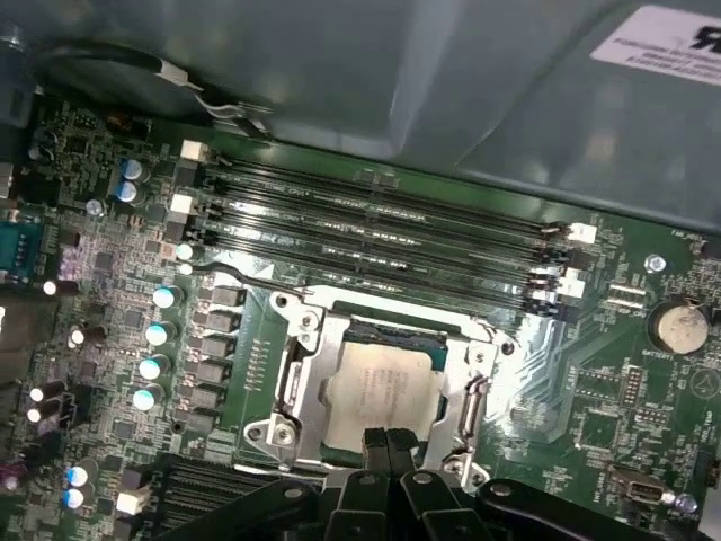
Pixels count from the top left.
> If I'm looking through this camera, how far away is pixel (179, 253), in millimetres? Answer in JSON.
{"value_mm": 174}
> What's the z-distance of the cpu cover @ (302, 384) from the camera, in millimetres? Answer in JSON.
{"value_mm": 176}
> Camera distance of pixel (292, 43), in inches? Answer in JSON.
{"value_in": 4.2}
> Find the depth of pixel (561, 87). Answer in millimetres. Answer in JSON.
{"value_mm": 93}
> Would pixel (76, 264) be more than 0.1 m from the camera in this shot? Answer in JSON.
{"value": true}
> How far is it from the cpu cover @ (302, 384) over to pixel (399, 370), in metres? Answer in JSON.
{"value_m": 0.038}
